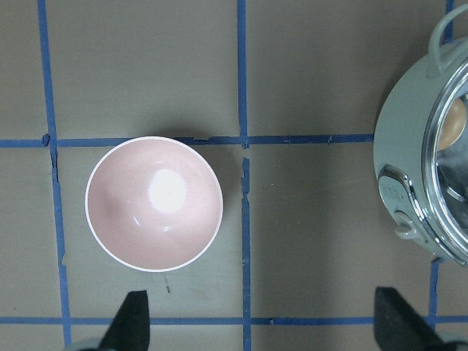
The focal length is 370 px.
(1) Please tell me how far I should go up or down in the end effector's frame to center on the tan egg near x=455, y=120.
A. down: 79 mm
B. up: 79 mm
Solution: B
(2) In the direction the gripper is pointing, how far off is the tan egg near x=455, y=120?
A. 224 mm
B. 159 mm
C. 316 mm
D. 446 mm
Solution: A
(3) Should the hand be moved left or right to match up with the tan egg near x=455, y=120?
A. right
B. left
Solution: A
